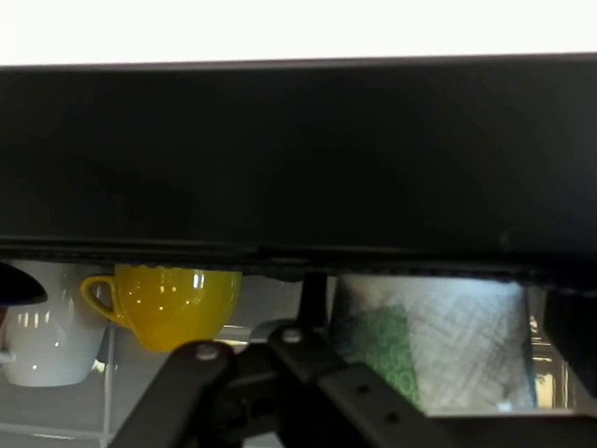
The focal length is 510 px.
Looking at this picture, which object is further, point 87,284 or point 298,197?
point 87,284

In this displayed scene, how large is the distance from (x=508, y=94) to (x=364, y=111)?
0.111ft

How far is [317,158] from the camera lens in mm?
127

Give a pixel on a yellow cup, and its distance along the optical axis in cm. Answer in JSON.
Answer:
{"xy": [177, 302], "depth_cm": 39.2}

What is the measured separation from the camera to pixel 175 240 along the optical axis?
0.446 ft

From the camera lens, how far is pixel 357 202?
0.124 metres

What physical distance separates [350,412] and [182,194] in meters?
0.074

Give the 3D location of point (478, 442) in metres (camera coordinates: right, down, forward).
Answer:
(0.031, 0.037, 0.085)

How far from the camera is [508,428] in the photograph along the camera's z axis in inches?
3.46

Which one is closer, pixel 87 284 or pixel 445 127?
pixel 445 127

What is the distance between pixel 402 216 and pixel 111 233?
0.076m

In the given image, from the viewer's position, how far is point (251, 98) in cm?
13.2

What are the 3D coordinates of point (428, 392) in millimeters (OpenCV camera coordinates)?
(35, 46, 136)

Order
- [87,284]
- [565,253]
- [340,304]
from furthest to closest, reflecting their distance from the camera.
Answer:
[87,284], [340,304], [565,253]

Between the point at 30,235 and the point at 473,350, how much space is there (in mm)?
125

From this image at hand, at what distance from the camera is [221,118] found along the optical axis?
0.134 metres

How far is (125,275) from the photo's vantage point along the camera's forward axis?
39.4 cm

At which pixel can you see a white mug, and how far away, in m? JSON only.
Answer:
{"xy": [51, 338], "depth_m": 0.431}

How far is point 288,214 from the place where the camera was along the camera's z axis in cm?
12.9
